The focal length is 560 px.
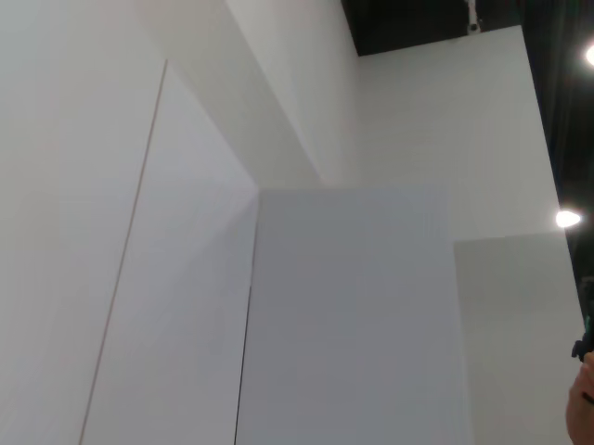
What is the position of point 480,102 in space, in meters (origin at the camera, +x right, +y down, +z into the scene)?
(0.728, -0.473, 2.190)

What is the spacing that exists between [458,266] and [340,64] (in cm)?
86.1

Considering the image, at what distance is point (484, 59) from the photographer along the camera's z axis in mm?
2294

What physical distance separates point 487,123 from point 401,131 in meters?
0.32

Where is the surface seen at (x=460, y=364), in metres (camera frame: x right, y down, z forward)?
(0.275, 0.227, 0.921)

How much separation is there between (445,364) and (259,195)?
48.9 cm

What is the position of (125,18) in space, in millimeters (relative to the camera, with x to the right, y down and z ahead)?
(-215, -270, 742)

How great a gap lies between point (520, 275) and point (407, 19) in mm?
1331

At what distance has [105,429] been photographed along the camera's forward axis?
2.057 ft

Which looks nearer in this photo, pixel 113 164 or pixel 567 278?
pixel 113 164

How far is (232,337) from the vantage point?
970 mm

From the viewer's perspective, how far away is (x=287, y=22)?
5.043 ft

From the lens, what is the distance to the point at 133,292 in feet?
2.31

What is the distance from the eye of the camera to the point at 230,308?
974mm

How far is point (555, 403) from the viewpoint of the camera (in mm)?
1590

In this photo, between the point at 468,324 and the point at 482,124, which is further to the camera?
the point at 482,124

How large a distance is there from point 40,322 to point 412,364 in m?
0.60

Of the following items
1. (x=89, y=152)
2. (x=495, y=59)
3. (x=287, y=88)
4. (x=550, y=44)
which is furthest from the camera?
(x=550, y=44)

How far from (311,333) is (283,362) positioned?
0.232ft

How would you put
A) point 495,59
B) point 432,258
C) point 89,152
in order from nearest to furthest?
point 89,152 < point 432,258 < point 495,59

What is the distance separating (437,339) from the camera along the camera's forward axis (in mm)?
948

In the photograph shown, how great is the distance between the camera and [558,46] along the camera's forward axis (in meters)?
3.06

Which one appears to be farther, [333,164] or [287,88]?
[333,164]
